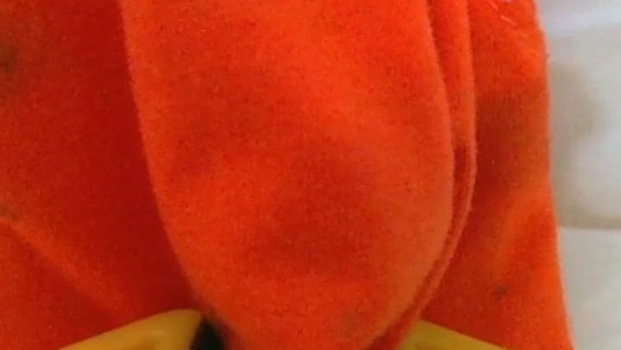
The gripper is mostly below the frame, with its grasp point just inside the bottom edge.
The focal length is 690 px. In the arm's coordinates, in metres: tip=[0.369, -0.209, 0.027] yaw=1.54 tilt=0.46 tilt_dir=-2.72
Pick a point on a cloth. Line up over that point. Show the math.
Cloth: pixel (137, 9)
Going straight down, the gripper lands at: (288, 346)
Error right in the picture ≈ -0.009 m
Error up in the picture ≈ 0.043 m
Picture right, in the arm's axes = (cos(yaw), sin(yaw)) = (cos(1.54), sin(1.54)) = (0.031, 1.000)
Picture up, in the arm's axes = (-sin(yaw), cos(yaw)) = (-1.000, 0.031)
Move = error right × picture right + error up × picture up = -0.009 × (0.031, 1.000) + 0.043 × (-1.000, 0.031) = (-0.043, -0.008) m
Target = tip + move = (0.369, -0.209) + (-0.043, -0.008) = (0.326, -0.217) m
Distance to move = √((-0.043)² + (-0.008)²) = 0.044 m
Already lined up (within 0.02 m)? 0.044 ≥ 0.02, so no
